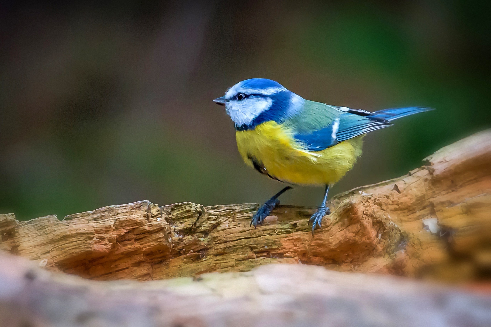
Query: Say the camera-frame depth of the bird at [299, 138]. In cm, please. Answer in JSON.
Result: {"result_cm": 25.9}
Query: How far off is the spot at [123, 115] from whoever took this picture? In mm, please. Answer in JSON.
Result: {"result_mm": 333}
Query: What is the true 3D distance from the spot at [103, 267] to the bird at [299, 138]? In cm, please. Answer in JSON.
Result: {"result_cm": 11.4}
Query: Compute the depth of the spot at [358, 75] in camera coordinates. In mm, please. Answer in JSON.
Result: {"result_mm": 320}
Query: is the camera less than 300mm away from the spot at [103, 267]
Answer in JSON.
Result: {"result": true}
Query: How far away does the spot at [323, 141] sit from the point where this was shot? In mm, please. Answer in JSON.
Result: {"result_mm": 265}
